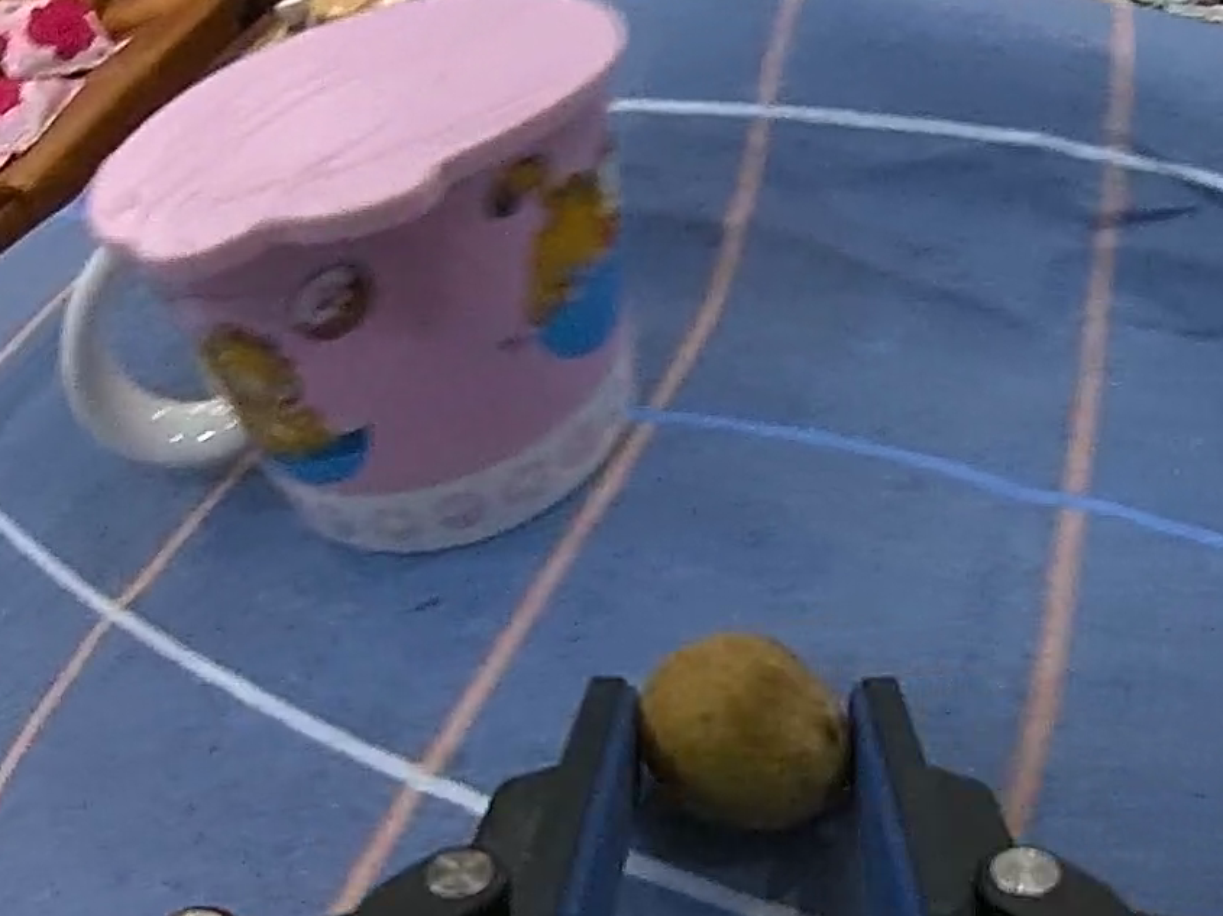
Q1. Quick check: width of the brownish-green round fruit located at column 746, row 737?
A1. 0.026 m

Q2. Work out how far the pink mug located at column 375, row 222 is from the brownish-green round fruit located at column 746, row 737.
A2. 0.083 m

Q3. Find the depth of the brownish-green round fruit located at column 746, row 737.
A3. 0.107 m

